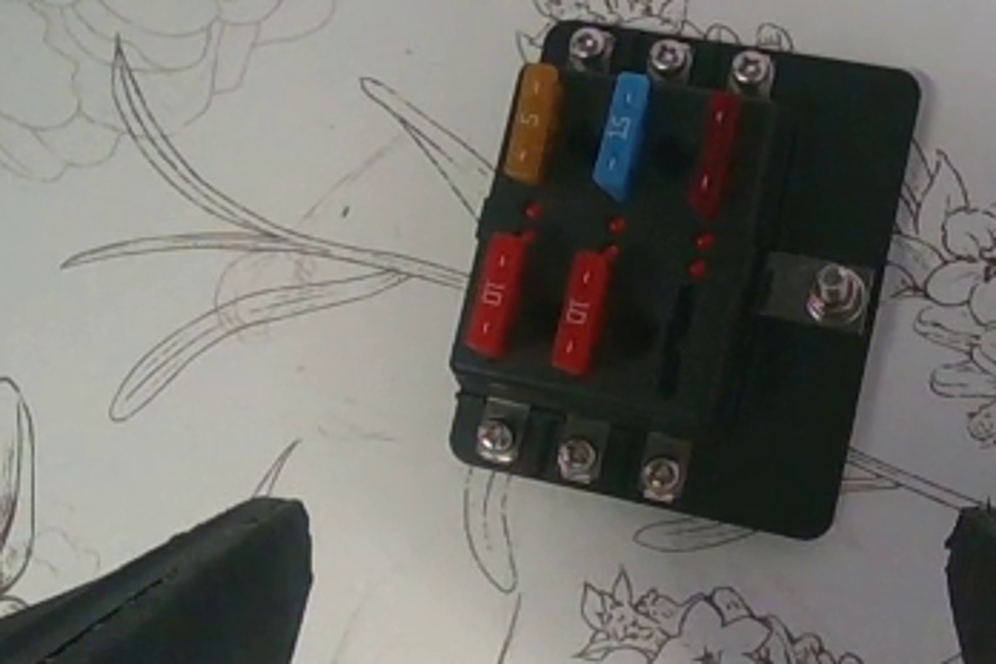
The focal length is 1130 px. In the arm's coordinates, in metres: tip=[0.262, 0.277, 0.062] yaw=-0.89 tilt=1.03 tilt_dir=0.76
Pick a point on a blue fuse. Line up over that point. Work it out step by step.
Blue fuse: at (619, 153)
Going straight down, the gripper lands at: (659, 541)
Offset right in the picture ≈ -0.002 m
Offset up in the picture ≈ 0.061 m
Picture right, in the arm's axes = (cos(yaw), sin(yaw)) = (cos(-0.89), sin(-0.89)) = (0.629, -0.777)
Picture up, in the arm's axes = (-sin(yaw), cos(yaw)) = (0.777, 0.629)
Move = offset right × picture right + offset up × picture up = -0.002 × (0.629, -0.777) + 0.061 × (0.777, 0.629) = (0.046, 0.040) m
Target = tip + move = (0.262, 0.277) + (0.046, 0.040) = (0.308, 0.317) m
Distance to move = √(0.046² + 0.040²) = 0.061 m
Lined up already (within 0.02 m)? 0.061 ≥ 0.02, so no
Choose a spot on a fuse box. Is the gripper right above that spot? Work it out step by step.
Fuse box: at (688, 210)
Going straight down, the gripper lands at: (659, 541)
Offset right in the picture ≈ 0.008 m
Offset up in the picture ≈ 0.054 m
Picture right, in the arm's axes = (cos(yaw), sin(yaw)) = (cos(-0.89), sin(-0.89)) = (0.629, -0.777)
Picture up, in the arm's axes = (-sin(yaw), cos(yaw)) = (0.777, 0.629)
Move = offset right × picture right + offset up × picture up = 0.008 × (0.629, -0.777) + 0.054 × (0.777, 0.629) = (0.047, 0.028) m
Target = tip + move = (0.262, 0.277) + (0.047, 0.028) = (0.309, 0.305) m
Distance to move = √(0.047² + 0.028²) = 0.055 m
Lined up (within 0.02 m)? 0.055 ≥ 0.02, so no
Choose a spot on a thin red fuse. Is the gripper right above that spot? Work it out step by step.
Thin red fuse: at (588, 290)
Going straight down, the gripper lands at: (659, 541)
Offset right in the picture ≈ -0.007 m
Offset up in the picture ≈ 0.039 m
Picture right, in the arm's axes = (cos(yaw), sin(yaw)) = (cos(-0.89), sin(-0.89)) = (0.629, -0.777)
Picture up, in the arm's axes = (-sin(yaw), cos(yaw)) = (0.777, 0.629)
Move = offset right × picture right + offset up × picture up = -0.007 × (0.629, -0.777) + 0.039 × (0.777, 0.629) = (0.026, 0.030) m
Target = tip + move = (0.262, 0.277) + (0.026, 0.030) = (0.288, 0.307) m
Distance to move = √(0.026² + 0.030²) = 0.040 m
Lined up (within 0.02 m)? 0.040 ≥ 0.02, so no
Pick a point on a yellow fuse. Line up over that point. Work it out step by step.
Yellow fuse: at (536, 104)
Going straight down, the gripper lands at: (659, 541)
Offset right in the picture ≈ -0.016 m
Offset up in the picture ≈ 0.071 m
Picture right, in the arm's axes = (cos(yaw), sin(yaw)) = (cos(-0.89), sin(-0.89)) = (0.629, -0.777)
Picture up, in the arm's axes = (-sin(yaw), cos(yaw)) = (0.777, 0.629)
Move = offset right × picture right + offset up × picture up = -0.016 × (0.629, -0.777) + 0.071 × (0.777, 0.629) = (0.045, 0.057) m
Target = tip + move = (0.262, 0.277) + (0.045, 0.057) = (0.307, 0.334) m
Distance to move = √(0.045² + 0.057²) = 0.073 m
Lined up already (within 0.02 m)? 0.073 ≥ 0.02, so no
